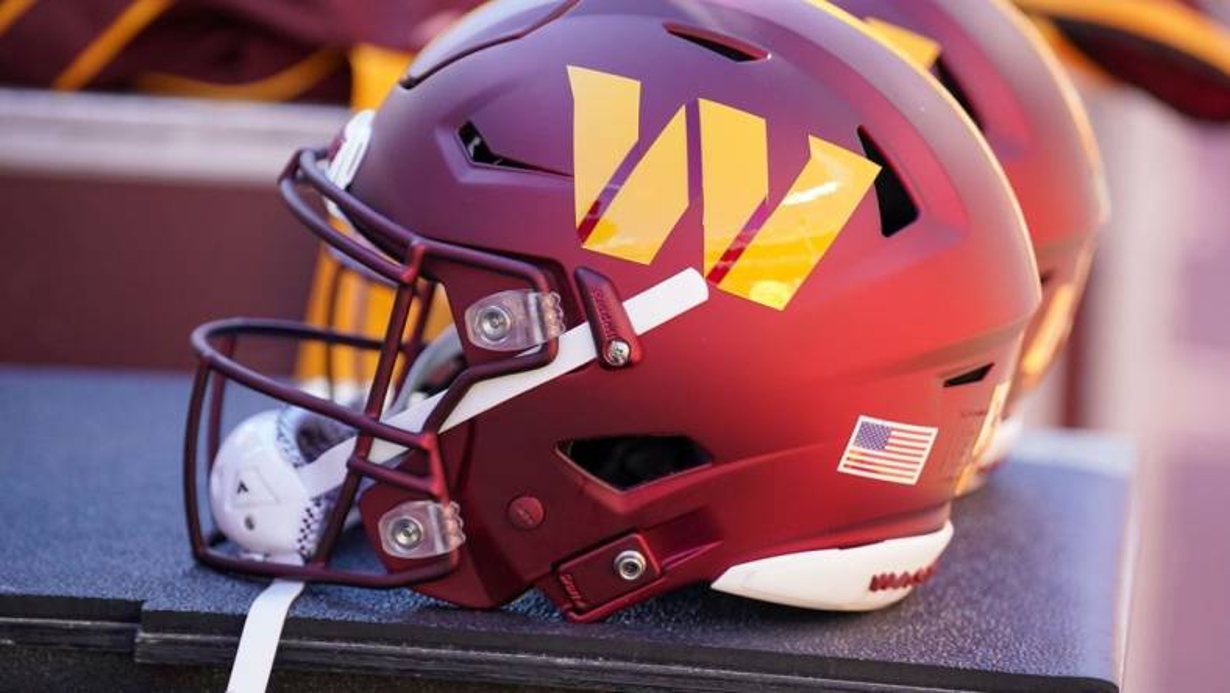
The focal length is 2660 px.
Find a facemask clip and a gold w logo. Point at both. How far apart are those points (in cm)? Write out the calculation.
Facemask clip: at (514, 320), depth ≈ 110.6 cm
Gold w logo: at (728, 189), depth ≈ 109.5 cm
Difference in the image plane ≈ 10.3 cm
Depth difference = 110.6 − 109.5 = 1.1 cm
Straight-line distance = √(difference in the image plane² + depth difference²) = √(10.3² + 1.1²) = 10.4 cm
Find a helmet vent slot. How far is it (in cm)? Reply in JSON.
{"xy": [634, 458], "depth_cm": 120.3}
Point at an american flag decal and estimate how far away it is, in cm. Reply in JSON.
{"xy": [887, 450], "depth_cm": 112.9}
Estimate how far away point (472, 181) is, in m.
1.117
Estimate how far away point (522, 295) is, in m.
1.103
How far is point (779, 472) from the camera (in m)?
1.120
